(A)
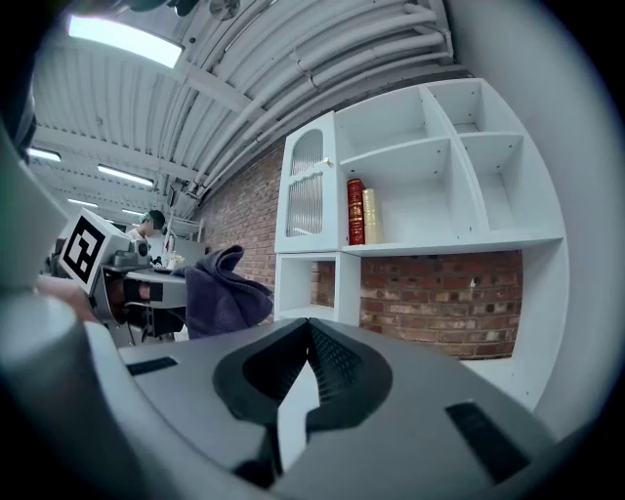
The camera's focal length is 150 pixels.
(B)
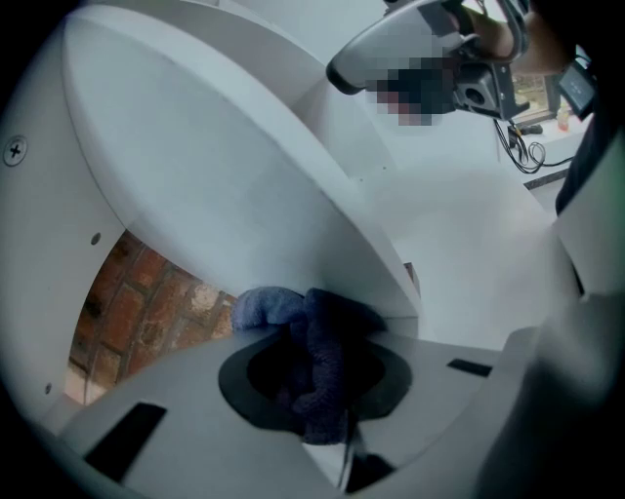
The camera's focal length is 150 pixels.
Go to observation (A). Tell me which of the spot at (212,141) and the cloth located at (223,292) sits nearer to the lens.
the cloth located at (223,292)
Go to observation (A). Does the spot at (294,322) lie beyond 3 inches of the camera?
yes
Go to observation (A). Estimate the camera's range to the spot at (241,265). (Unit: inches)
about 55.6 inches
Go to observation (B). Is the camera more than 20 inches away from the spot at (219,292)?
no
